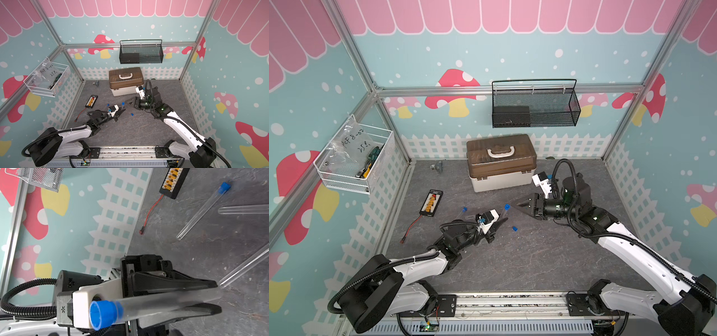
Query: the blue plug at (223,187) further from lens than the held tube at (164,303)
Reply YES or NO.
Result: YES
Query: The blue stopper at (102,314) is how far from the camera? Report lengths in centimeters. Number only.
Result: 11.6
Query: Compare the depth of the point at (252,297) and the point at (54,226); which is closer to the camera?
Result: point at (252,297)
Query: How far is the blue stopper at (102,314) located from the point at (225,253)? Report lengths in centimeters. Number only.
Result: 33.9
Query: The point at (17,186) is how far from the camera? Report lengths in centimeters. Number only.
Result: 53.7
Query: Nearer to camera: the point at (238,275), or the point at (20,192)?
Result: point at (238,275)
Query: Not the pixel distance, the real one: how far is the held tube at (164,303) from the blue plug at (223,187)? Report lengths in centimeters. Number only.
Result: 33.6
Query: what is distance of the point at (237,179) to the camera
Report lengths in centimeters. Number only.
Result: 39.4
